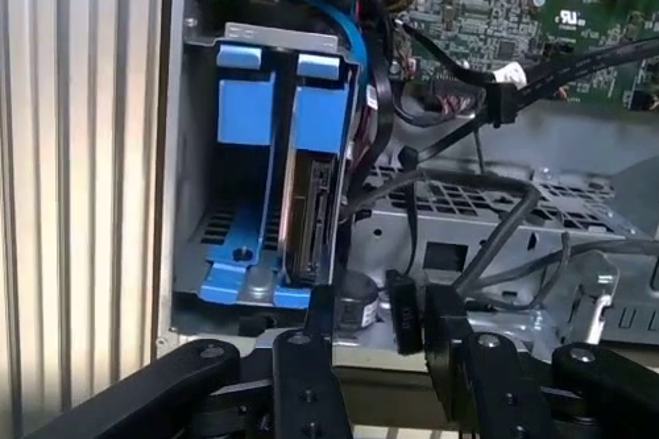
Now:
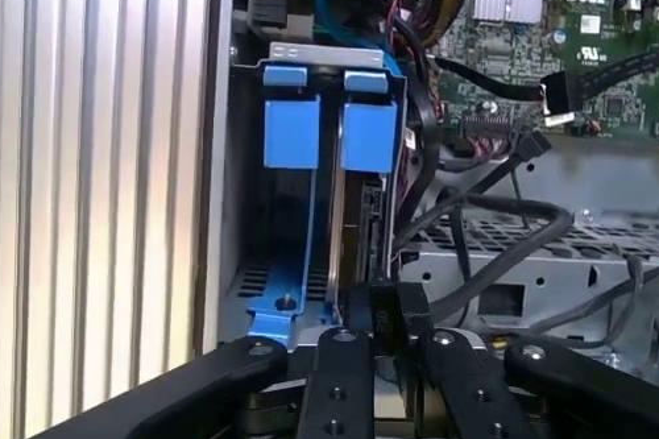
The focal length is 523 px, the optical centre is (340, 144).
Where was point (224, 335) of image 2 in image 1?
[181, 284]
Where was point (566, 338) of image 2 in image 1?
[501, 293]
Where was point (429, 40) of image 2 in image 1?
[398, 4]
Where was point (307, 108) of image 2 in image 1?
[261, 88]
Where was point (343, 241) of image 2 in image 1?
[292, 210]
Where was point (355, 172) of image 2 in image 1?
[305, 150]
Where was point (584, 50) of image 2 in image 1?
[563, 14]
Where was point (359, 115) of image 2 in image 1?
[310, 98]
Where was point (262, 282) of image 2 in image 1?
[226, 227]
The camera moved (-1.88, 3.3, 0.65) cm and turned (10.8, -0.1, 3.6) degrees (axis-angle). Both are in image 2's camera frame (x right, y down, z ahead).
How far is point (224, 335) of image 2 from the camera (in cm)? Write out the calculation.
In image 1: (181, 284)
Lens distortion: small
Without the rotation = (181, 284) rotated by (-10.8, 0.1, -3.6) degrees = (183, 407)
Shift in y = 407 - 335 = 72 px
Pixels from centre = 407 - 144 = 263 px
Depth = (focal length × move down - pixels from centre × move ahead) / shift = (523 × 3.3 - 263 × 0.65) / 72 = (1725.9 - 170.95) / 72 = 1554.95 / 72 = 21.6 cm
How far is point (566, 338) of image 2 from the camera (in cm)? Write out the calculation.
In image 1: (501, 293)
Lens distortion: small
Without the rotation = (501, 293) rotated by (-10.8, 0.1, -3.6) degrees = (527, 395)
Shift in y = 395 - 338 = 57 px
Pixels from centre = 395 - 144 = 251 px
Depth = (focal length × move down - pixels from centre × move ahead) / shift = (523 × 3.3 - 251 × 0.65) / 57 = (1725.9 - 163.15) / 57 = 1562.75 / 57 = 27.4 cm
